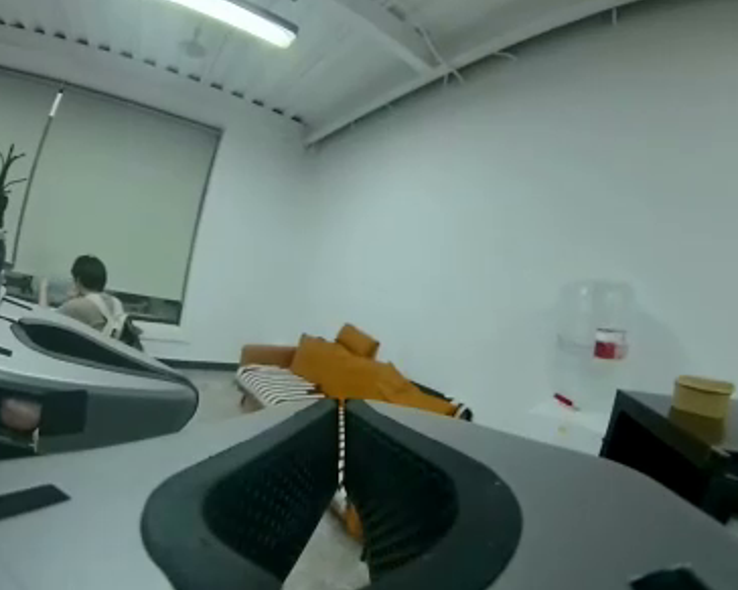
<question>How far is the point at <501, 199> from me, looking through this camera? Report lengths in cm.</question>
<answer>147.3 cm.</answer>
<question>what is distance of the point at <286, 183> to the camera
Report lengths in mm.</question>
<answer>3032 mm.</answer>
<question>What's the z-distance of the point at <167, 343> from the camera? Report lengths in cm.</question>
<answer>269.2 cm.</answer>
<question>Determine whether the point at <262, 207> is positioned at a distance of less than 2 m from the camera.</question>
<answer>No.</answer>
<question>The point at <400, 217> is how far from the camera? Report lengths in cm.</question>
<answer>203.7 cm.</answer>
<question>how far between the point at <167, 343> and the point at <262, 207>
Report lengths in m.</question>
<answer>1.687 m.</answer>
